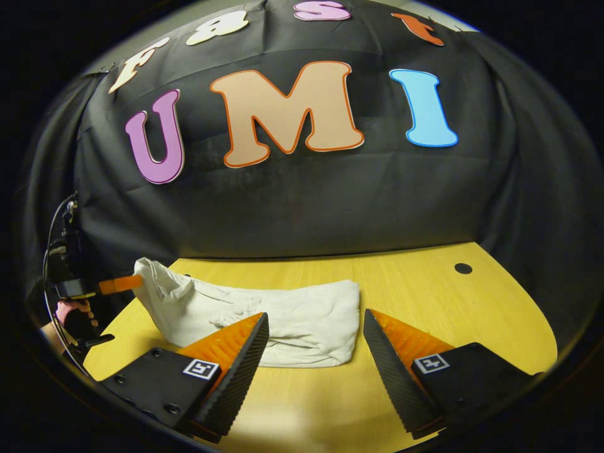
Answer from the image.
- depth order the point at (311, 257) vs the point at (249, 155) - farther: The point at (311, 257)
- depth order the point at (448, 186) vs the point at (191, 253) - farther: The point at (191, 253)
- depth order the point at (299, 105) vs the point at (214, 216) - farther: The point at (214, 216)
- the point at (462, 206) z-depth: 46.6 cm
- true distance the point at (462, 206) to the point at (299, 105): 56.1 cm
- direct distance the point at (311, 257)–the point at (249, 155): 39.6 cm
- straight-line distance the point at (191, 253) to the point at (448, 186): 90.0 cm
